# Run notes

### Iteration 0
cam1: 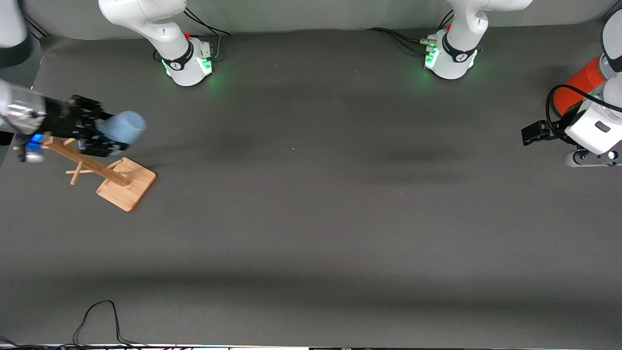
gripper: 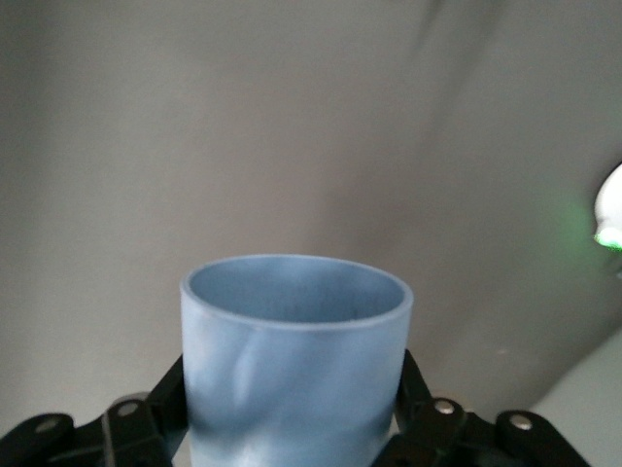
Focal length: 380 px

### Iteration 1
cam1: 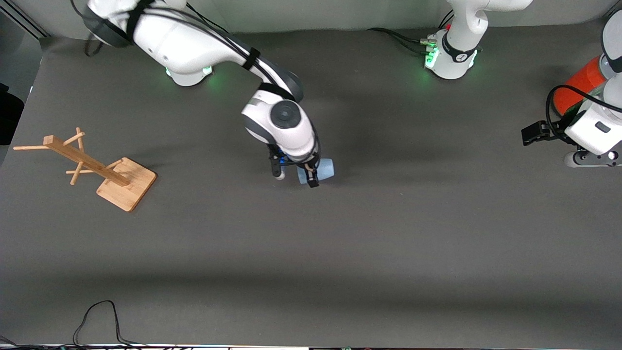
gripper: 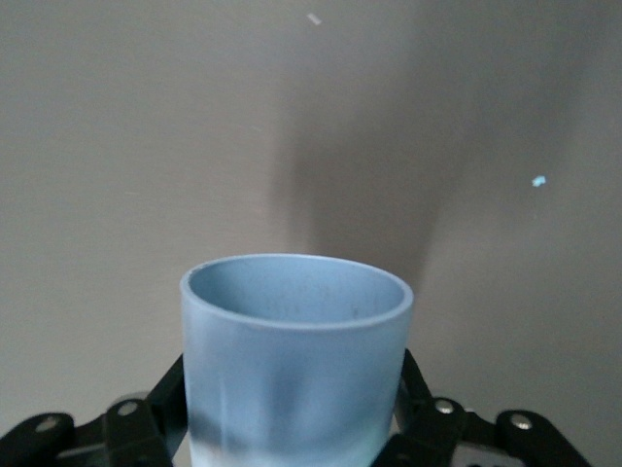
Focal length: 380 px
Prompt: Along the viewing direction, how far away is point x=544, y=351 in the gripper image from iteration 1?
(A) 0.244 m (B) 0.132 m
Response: A

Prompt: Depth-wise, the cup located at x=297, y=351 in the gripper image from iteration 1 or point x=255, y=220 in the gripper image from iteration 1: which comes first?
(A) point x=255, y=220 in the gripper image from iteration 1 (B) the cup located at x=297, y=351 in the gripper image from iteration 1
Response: B


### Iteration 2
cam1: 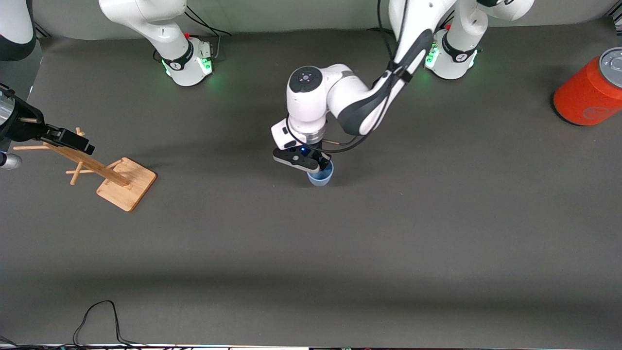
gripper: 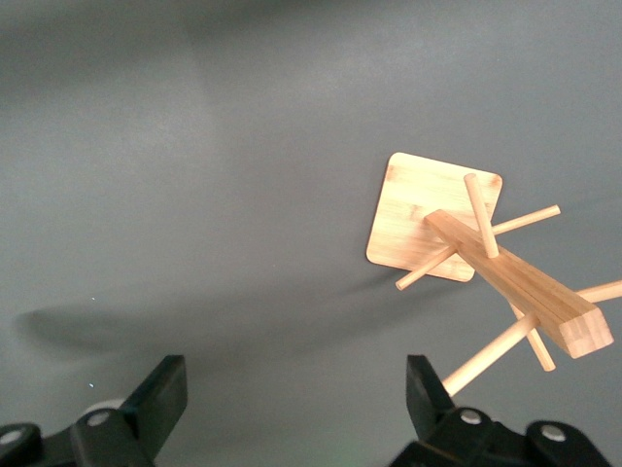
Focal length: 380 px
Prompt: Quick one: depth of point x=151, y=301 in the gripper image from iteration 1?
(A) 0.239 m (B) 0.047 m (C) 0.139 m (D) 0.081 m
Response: A

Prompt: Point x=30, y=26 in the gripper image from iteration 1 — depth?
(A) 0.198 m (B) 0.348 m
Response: A

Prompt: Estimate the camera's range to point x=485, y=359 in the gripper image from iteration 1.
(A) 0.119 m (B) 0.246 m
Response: B

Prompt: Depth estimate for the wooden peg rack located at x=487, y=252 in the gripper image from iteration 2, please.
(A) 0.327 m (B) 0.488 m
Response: A

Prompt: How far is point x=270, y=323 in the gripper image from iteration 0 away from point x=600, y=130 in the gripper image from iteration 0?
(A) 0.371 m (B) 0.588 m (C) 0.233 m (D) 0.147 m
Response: B

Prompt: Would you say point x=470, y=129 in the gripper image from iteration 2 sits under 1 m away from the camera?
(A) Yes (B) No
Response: A

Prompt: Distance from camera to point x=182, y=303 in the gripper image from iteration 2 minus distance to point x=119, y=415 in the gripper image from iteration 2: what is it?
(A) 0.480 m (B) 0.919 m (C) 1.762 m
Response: A

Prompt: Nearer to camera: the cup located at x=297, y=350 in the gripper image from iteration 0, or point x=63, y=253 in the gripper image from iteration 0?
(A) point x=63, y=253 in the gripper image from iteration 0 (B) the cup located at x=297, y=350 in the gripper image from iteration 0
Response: B

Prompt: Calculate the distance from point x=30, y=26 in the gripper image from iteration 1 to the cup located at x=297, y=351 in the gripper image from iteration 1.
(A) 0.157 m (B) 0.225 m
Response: B

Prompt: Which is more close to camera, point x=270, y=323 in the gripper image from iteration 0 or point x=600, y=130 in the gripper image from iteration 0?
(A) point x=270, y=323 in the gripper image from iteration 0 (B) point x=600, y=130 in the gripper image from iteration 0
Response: A

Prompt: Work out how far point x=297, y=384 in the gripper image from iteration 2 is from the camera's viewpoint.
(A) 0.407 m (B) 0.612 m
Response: B

